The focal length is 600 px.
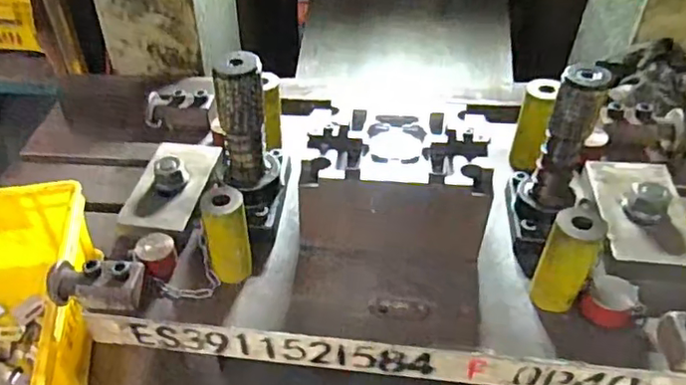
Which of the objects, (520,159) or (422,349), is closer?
(422,349)

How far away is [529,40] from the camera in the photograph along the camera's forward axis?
1918 millimetres

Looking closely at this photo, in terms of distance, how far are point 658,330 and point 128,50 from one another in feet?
2.929

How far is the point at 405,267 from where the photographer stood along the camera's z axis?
598 mm

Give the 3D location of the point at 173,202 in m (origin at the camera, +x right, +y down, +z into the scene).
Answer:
(-0.190, 0.011, 0.651)

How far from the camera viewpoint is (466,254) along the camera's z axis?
583 millimetres

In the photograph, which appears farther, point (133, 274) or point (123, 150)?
point (123, 150)

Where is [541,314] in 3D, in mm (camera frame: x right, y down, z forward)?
(181, 116, 577)

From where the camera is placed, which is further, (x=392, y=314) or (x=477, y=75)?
(x=477, y=75)

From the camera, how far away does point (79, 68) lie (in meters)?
1.262

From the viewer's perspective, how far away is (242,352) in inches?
22.38

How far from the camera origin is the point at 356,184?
582 mm

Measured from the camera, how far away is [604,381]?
545 mm

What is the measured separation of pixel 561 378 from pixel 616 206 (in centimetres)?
20.0

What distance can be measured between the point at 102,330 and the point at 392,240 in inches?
12.10

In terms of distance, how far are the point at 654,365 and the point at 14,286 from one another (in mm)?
721

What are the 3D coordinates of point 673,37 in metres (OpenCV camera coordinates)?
(0.475, -0.221, 0.979)

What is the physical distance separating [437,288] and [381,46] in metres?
0.909

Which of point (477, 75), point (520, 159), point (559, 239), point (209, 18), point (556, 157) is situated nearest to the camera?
point (559, 239)

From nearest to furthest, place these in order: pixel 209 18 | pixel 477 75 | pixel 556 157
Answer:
1. pixel 556 157
2. pixel 209 18
3. pixel 477 75

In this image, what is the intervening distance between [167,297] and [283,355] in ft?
0.424

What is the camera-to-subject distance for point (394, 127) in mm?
637

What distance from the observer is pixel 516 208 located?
649mm
